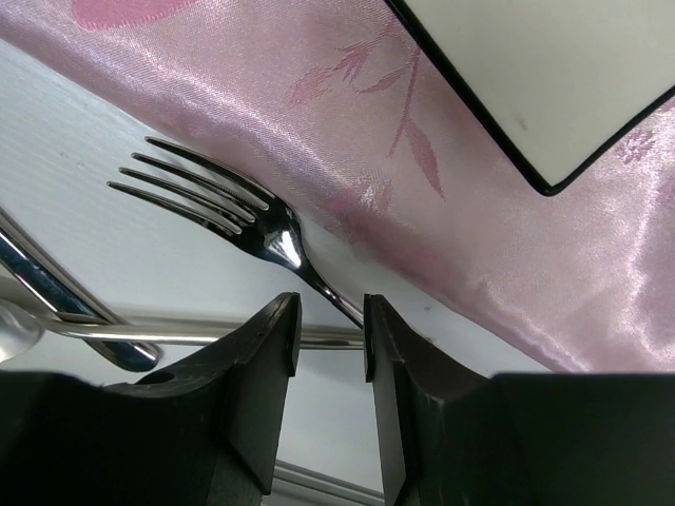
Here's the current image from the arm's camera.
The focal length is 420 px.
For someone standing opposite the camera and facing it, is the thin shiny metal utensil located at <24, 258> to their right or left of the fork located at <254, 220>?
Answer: right
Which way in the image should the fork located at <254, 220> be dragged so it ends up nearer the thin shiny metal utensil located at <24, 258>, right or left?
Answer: left
